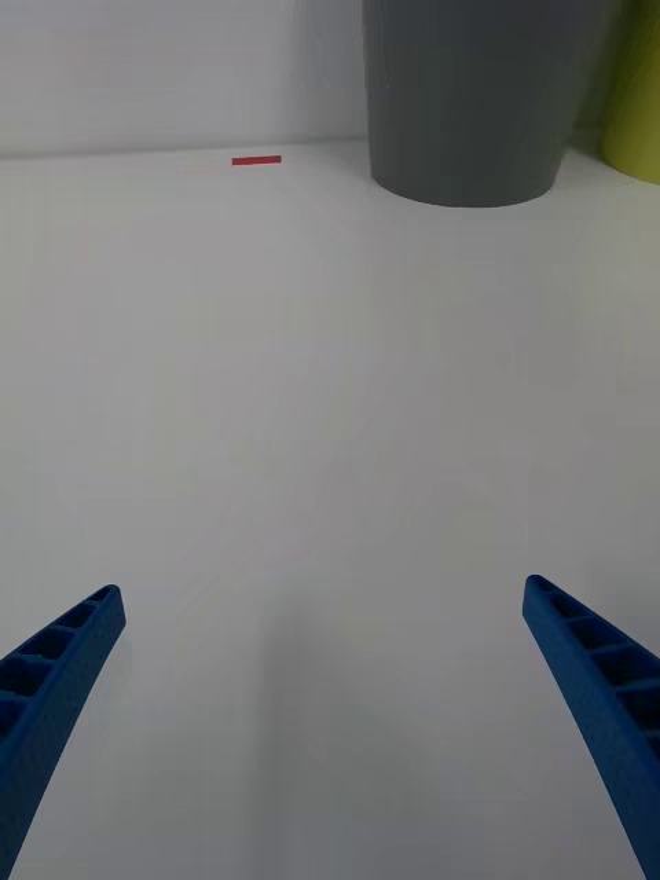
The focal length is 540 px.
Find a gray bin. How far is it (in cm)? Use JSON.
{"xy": [446, 102], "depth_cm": 36.5}
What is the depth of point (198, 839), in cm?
14.0
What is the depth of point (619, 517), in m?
0.209
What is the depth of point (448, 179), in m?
0.402
